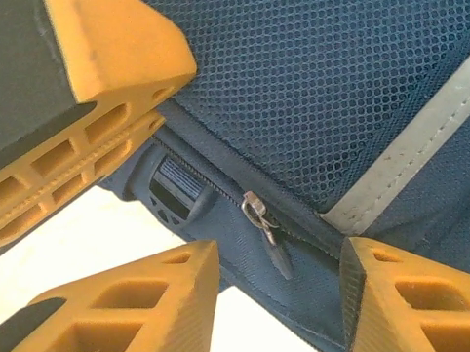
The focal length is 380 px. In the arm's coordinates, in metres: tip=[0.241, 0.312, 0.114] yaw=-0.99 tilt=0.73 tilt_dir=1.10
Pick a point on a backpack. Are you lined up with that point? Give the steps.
Backpack: at (391, 40)
Spot straight below the gripper: (312, 252)
Error right in the picture: about 0.027 m
Error up in the picture: about 0.055 m
Picture right, in the arm's axes = (cos(yaw), sin(yaw)) = (cos(-0.99), sin(-0.99)) = (0.549, -0.836)
Picture up, in the arm's axes = (-sin(yaw), cos(yaw)) = (0.836, 0.549)
Move = error right * picture right + error up * picture up = 0.027 * (0.549, -0.836) + 0.055 * (0.836, 0.549) = (0.061, 0.008) m
New position = tip + move = (0.241, 0.312) + (0.061, 0.008) = (0.302, 0.320) m
Distance to move = sqrt(0.061^2 + 0.008^2) = 0.062 m
Lined up (within 0.02 m)? 0.062 >= 0.02, so no
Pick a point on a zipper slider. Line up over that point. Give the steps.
Zipper slider: at (254, 209)
Spot straight below the gripper: (312, 252)
Error right in the picture: about -0.012 m
Error up in the picture: about 0.013 m
Picture right, in the arm's axes = (cos(yaw), sin(yaw)) = (cos(-0.99), sin(-0.99)) = (0.549, -0.836)
Picture up, in the arm's axes = (-sin(yaw), cos(yaw)) = (0.836, 0.549)
Move = error right * picture right + error up * picture up = -0.012 * (0.549, -0.836) + 0.013 * (0.836, 0.549) = (0.004, 0.017) m
New position = tip + move = (0.241, 0.312) + (0.004, 0.017) = (0.245, 0.329) m
Distance to move = sqrt(0.004^2 + 0.017^2) = 0.017 m
Lined up before moving (within 0.02 m)? 0.017 < 0.02, so yes
